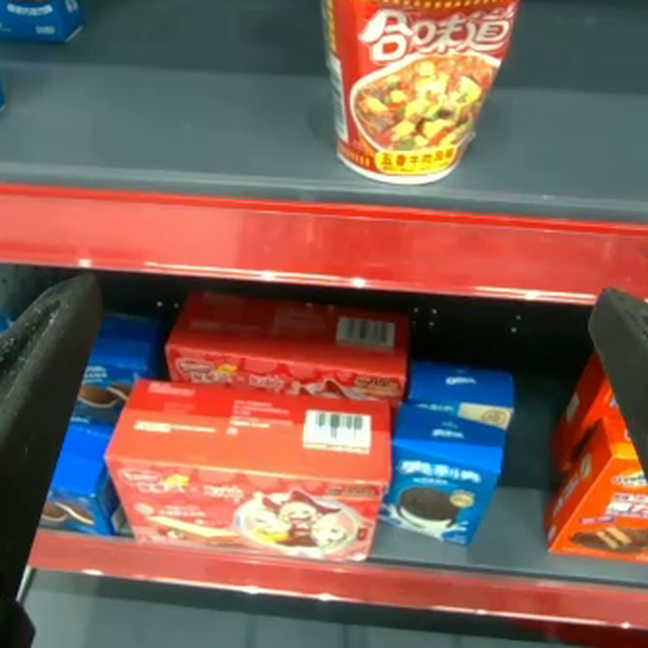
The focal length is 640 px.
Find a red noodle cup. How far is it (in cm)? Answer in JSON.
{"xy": [418, 33], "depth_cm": 27.1}
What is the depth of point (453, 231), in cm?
31.0
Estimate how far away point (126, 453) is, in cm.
52.4
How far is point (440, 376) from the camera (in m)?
0.591
